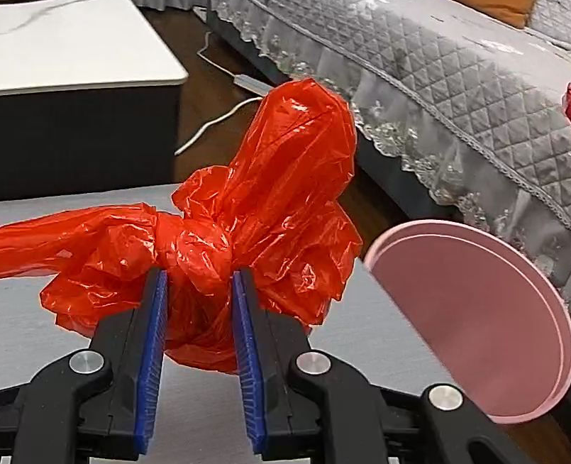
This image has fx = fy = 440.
Measured from the camera, the closer of point column 225, row 362 and point column 358, row 324 is point column 225, row 362.
Point column 366, row 175 lies at roughly 105.1 centimeters from the camera.
Measured from the camera, the closer of point column 288, row 131 and point column 168, row 133 is point column 288, row 131.
From the lens, point column 214, row 397 is about 23.5 centimeters away.
